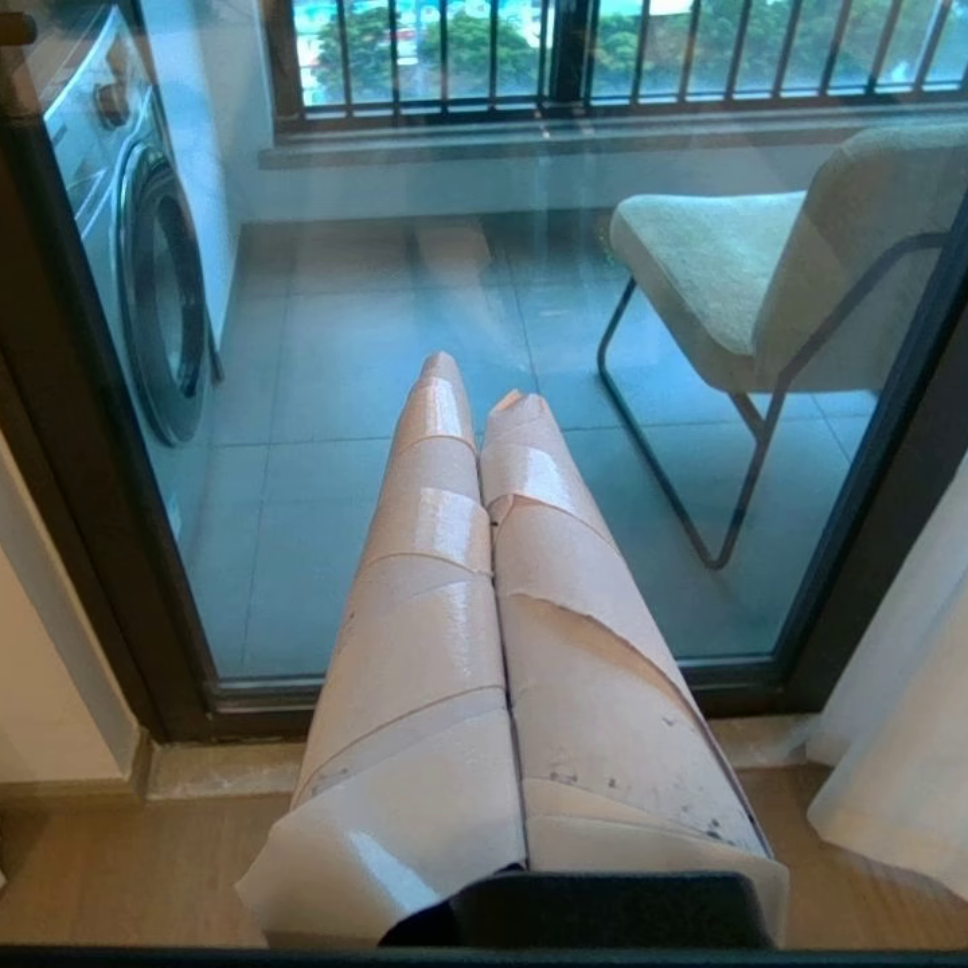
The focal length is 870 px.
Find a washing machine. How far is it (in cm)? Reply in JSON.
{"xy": [104, 116], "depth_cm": 72.8}
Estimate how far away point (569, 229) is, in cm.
81.5
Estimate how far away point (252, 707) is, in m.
1.334
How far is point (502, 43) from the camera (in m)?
0.696
